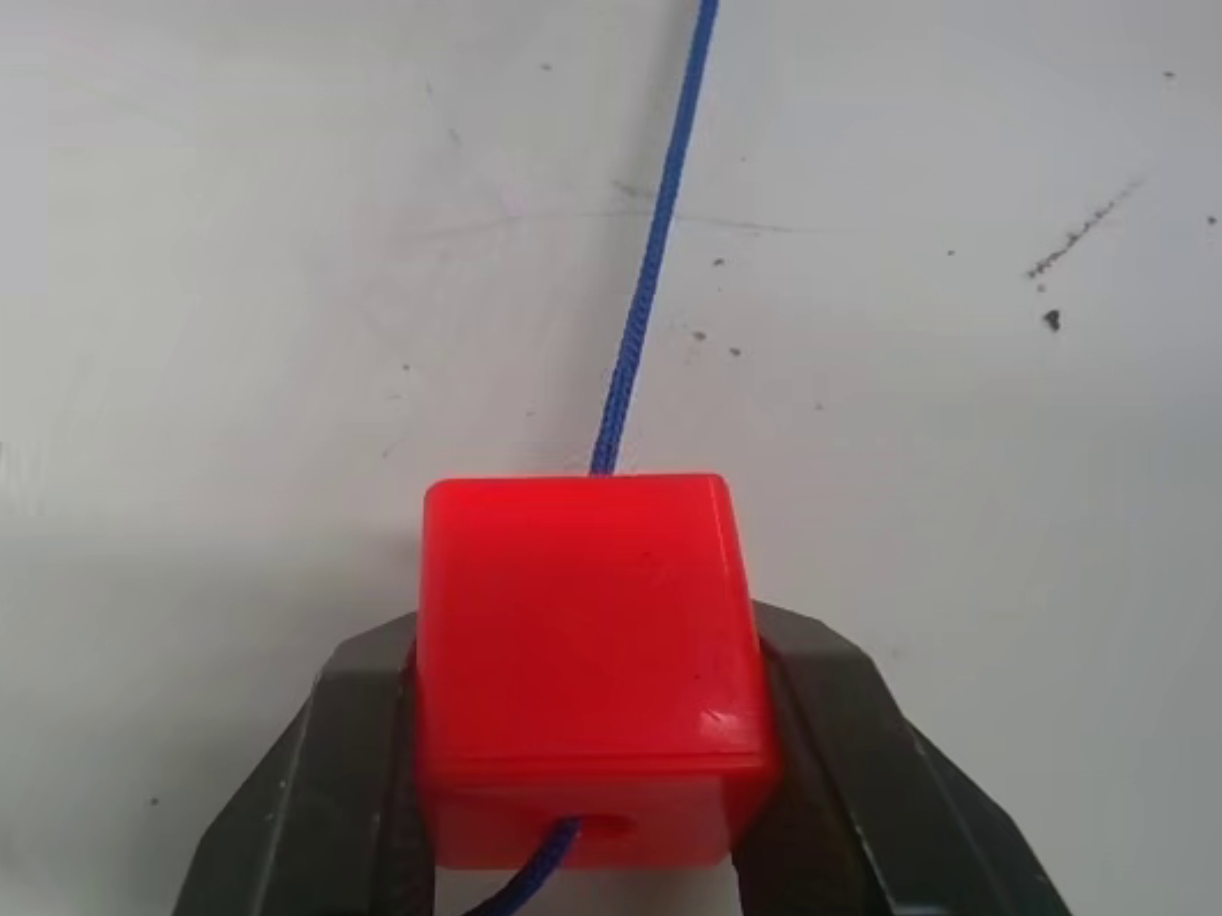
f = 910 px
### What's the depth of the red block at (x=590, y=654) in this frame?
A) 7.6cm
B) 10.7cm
A

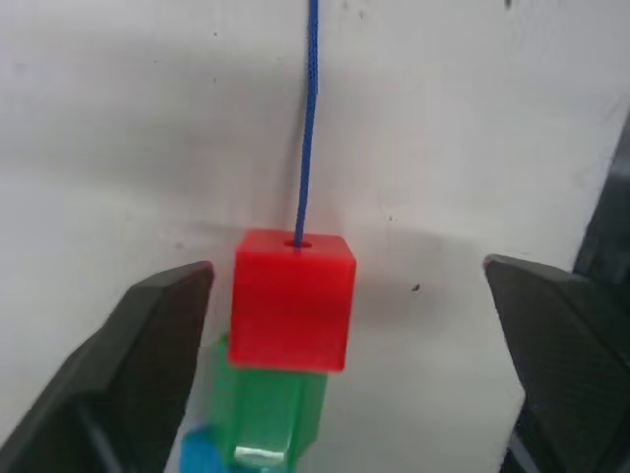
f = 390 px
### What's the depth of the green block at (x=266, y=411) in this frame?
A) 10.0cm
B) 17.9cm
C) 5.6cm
A

